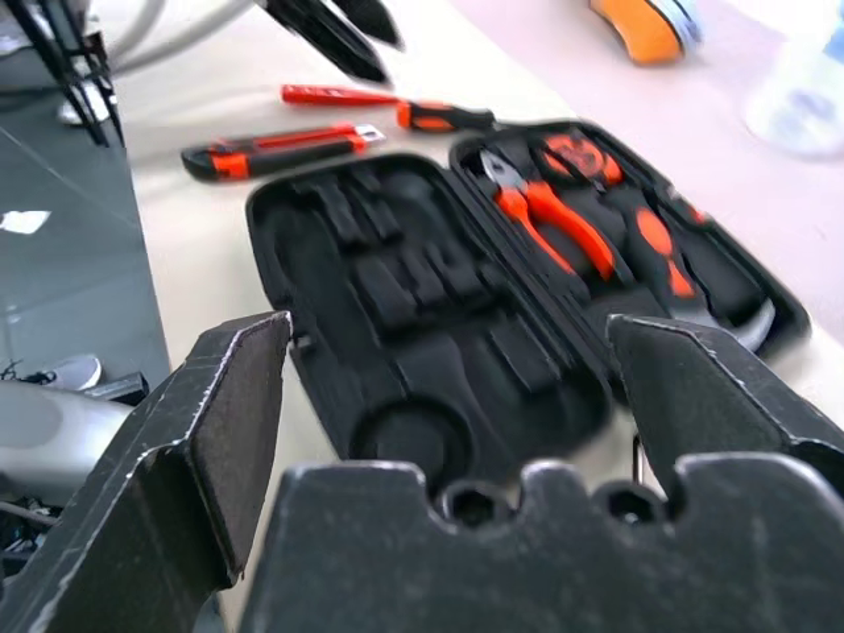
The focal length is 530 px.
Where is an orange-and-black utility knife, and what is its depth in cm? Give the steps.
Position in the image: (235, 158)
Endpoints: (185, 166), (381, 140)
Span in pixels = √((381 − 185)² + (166 − 140)²) = 198 px
True span ≈ 15.0 cm
Distance from the camera = focal length × true span / span in pixels = 530 × 15.0 / 198 = 40.2 cm
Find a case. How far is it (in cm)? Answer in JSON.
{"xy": [452, 355], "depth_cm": 27.4}
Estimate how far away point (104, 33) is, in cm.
51.3
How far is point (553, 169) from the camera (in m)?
0.378
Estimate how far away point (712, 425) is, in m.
0.070
